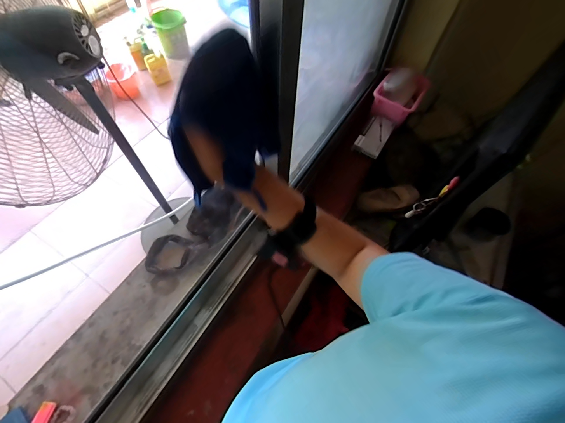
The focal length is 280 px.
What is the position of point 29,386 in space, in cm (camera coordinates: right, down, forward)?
(-45.1, 31.2, 49.6)

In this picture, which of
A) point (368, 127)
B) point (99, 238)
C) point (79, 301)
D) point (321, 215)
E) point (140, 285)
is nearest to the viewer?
point (321, 215)

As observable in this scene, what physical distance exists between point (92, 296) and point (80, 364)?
3.485 feet

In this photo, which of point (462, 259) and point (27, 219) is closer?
point (462, 259)

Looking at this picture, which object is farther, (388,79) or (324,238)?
(388,79)

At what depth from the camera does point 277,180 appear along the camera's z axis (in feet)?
1.204

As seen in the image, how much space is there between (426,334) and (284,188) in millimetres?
225

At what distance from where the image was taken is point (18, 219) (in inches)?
64.05

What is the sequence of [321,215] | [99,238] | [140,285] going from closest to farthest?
[321,215] → [140,285] → [99,238]

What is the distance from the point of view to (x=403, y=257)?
1.130 ft

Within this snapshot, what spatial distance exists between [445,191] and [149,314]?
627 mm

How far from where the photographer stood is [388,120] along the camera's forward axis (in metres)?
0.801

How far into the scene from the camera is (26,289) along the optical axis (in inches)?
53.44

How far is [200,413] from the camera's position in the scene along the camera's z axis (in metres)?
0.485

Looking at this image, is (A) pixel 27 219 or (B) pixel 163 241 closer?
(B) pixel 163 241

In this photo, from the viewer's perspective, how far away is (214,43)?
251 millimetres

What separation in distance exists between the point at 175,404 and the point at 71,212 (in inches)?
58.44

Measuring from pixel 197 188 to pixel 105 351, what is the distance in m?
0.430

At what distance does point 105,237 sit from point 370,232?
1439mm

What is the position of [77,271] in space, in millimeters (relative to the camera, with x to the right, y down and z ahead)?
(-1057, 309, 1430)

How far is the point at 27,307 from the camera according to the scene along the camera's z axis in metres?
1.329

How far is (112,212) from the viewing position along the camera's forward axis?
5.219 ft

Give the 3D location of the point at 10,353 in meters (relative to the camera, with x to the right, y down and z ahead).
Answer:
(-1.197, 0.627, 1.223)
